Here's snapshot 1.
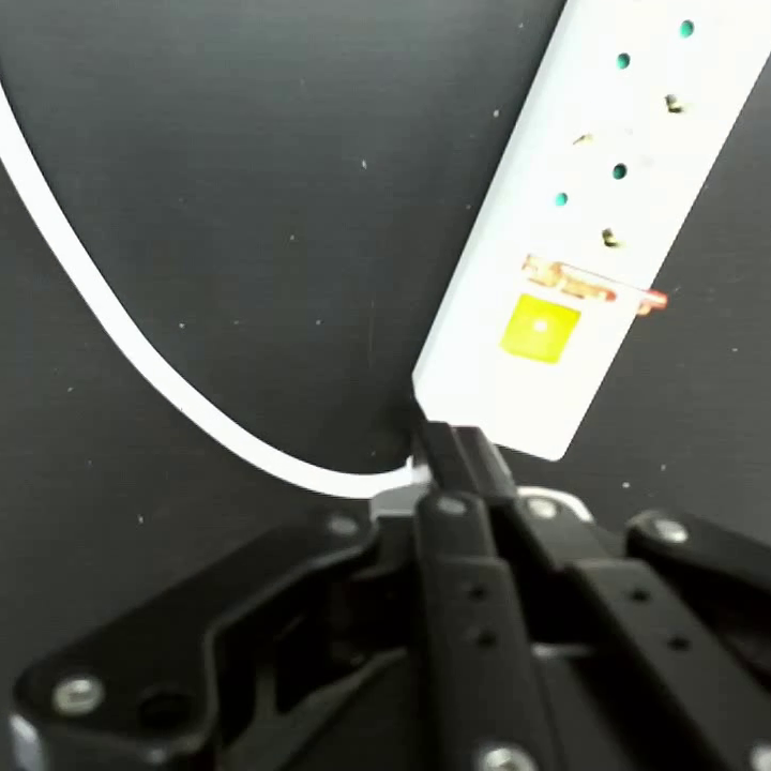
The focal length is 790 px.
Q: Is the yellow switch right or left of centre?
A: right
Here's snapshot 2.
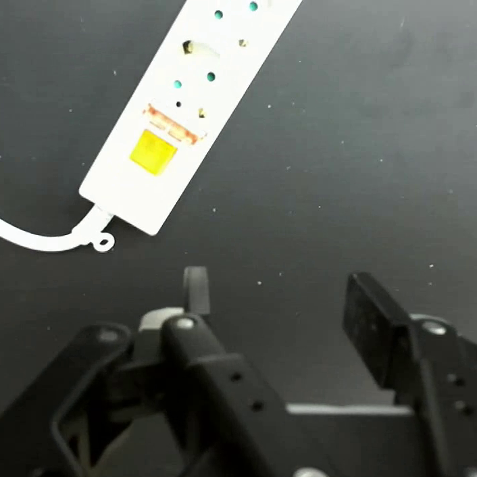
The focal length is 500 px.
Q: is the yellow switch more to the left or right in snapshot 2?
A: left
